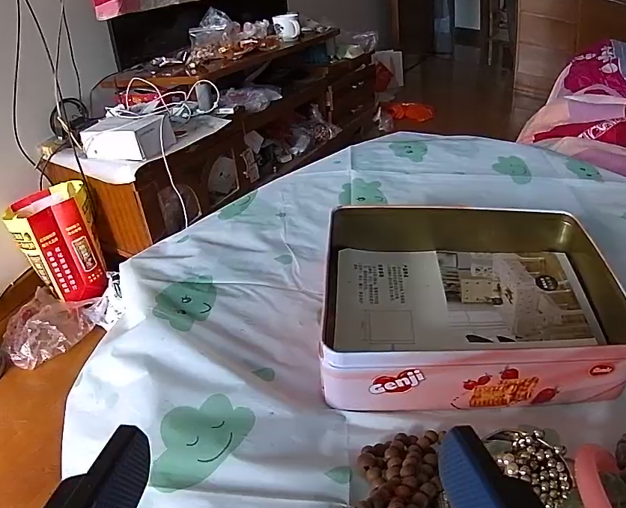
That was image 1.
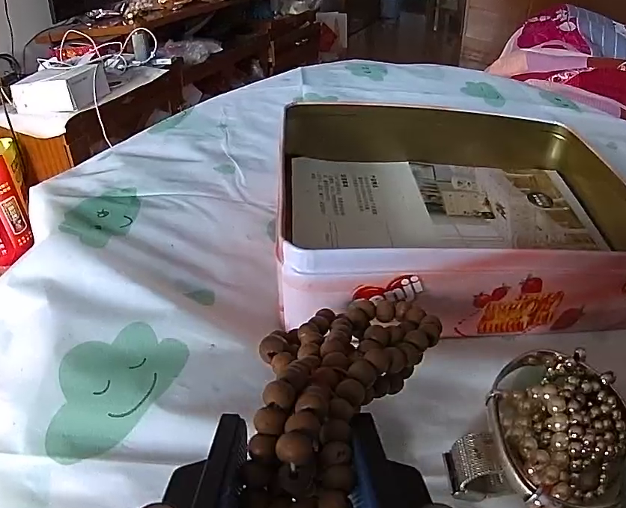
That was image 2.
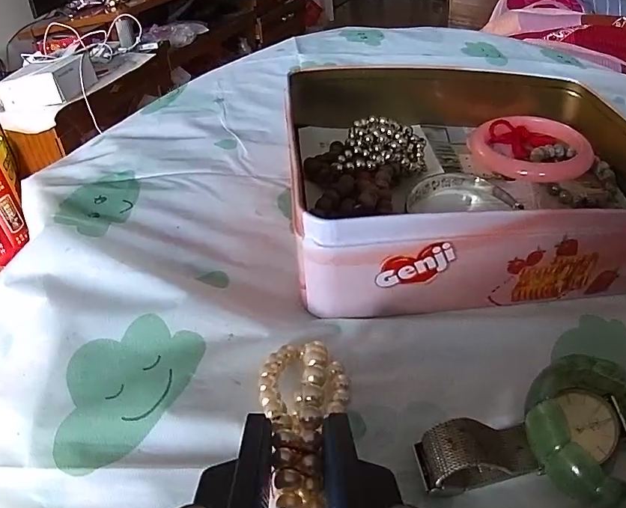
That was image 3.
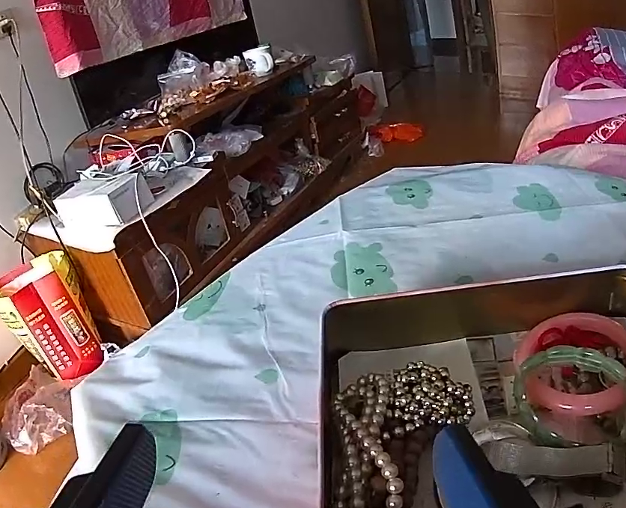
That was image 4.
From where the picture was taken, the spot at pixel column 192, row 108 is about 1261mm away.
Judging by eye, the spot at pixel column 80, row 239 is 1040mm from the camera.
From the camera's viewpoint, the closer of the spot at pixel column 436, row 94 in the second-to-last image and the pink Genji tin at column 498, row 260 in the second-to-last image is the pink Genji tin at column 498, row 260 in the second-to-last image.
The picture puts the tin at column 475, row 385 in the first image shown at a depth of 230mm.
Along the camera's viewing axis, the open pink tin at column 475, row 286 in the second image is 173mm out.
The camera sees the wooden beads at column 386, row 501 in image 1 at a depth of 177mm.
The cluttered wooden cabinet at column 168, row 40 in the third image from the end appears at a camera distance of 1290mm.
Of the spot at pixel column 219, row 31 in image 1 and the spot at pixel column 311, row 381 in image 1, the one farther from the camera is the spot at pixel column 219, row 31 in image 1.
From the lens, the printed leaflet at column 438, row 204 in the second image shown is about 268mm away.
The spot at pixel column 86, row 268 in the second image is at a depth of 195mm.
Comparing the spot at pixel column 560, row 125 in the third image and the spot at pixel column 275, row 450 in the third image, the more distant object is the spot at pixel column 560, row 125 in the third image.
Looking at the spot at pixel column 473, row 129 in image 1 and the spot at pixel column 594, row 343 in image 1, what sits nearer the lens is the spot at pixel column 594, row 343 in image 1.
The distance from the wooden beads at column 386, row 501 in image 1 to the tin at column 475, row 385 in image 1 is 85mm.
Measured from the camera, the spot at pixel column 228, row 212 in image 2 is 253mm away.
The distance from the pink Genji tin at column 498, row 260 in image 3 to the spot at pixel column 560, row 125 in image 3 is 161mm.
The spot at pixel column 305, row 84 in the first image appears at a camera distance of 1657mm.
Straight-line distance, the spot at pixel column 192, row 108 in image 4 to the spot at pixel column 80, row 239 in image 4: 497mm.
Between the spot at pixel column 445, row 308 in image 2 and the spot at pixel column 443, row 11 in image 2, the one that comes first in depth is the spot at pixel column 445, row 308 in image 2.
